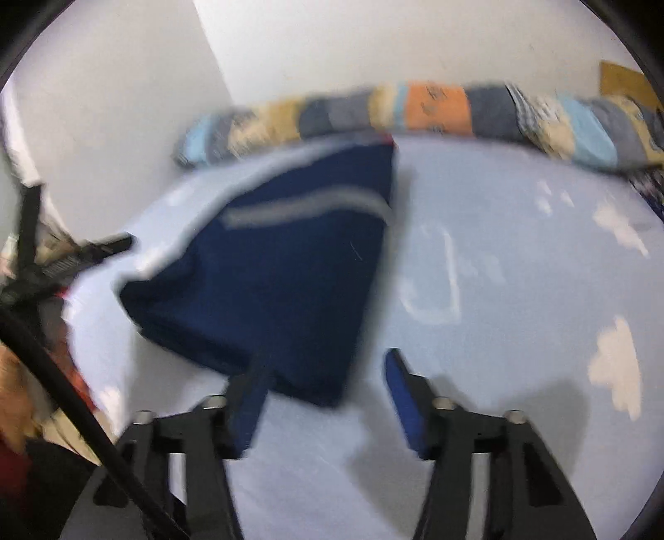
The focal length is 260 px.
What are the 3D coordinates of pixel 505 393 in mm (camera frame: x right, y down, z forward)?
(123, 75, 134)

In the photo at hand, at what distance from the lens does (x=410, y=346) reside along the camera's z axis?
18.2 centimetres

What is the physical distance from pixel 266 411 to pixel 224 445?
0.122 meters

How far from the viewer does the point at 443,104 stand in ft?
1.457

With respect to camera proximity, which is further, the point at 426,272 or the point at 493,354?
the point at 426,272

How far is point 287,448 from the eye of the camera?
15.1 centimetres

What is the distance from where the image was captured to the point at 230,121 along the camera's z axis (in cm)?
71.3

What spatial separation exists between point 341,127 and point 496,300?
2.006 feet

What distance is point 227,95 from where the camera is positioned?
1033 mm

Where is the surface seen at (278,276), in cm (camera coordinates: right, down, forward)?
(-4.1, -0.7, 20.8)

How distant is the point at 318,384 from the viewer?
15.1 cm

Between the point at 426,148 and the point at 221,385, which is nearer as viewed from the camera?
the point at 221,385

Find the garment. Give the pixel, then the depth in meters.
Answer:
(283, 283), 0.203 meters

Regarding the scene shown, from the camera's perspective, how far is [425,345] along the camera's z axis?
179mm

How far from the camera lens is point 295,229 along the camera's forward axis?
0.248 m

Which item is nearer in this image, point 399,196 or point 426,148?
point 399,196

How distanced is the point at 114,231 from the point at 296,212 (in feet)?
2.811

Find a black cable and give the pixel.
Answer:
(62, 398)

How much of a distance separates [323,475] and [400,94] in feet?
2.382
